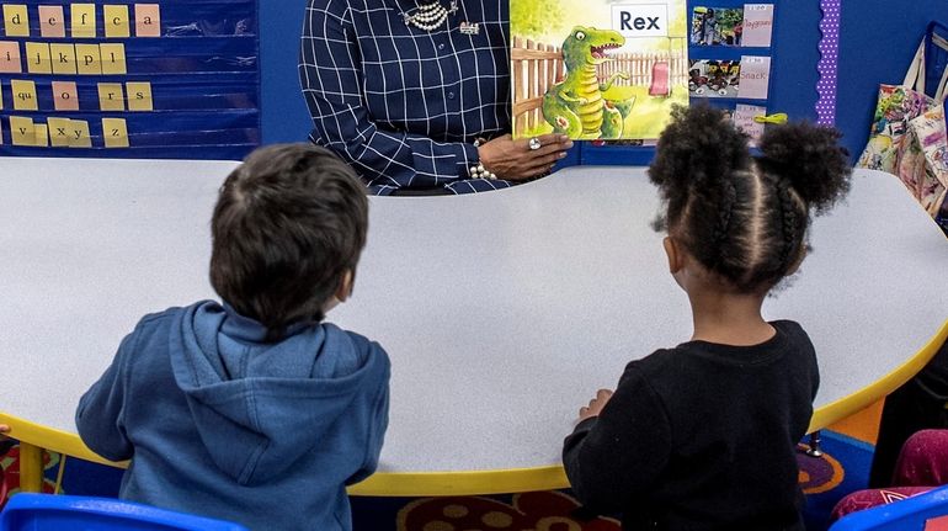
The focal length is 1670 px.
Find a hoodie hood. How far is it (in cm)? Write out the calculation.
Location: (265, 386)
Edge pixels: (176, 381), (383, 381)
Apparent size = 383 − 176 = 207 px
Actual size ≈ 22.0 cm
Depth = focal length × actual size / apparent size = 1670 × 22.0 / 207 = 177.5 cm
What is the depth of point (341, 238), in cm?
179.4
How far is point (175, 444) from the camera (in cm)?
180.9
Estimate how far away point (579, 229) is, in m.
2.500
